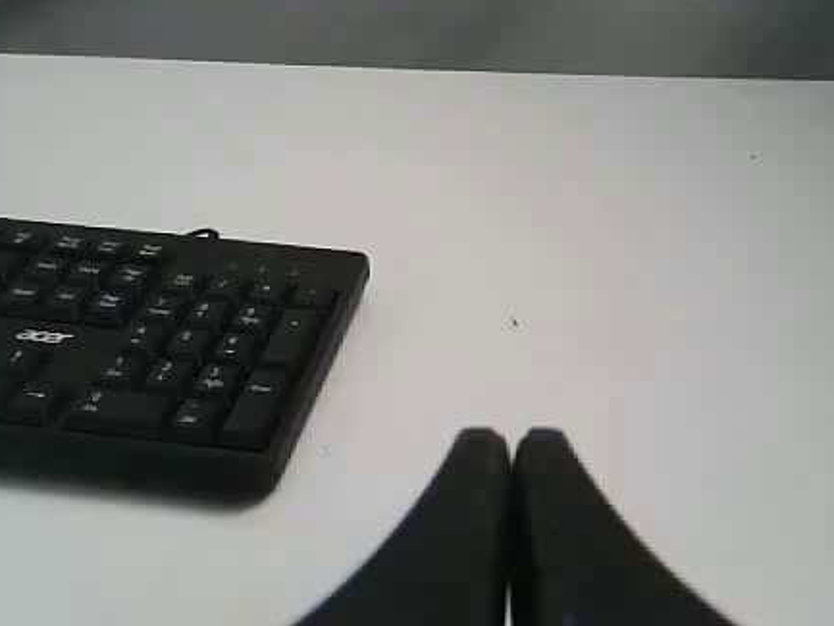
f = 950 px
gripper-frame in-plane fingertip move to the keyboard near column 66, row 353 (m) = left: 0.17; down: 0.08
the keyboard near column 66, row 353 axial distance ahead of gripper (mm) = 244
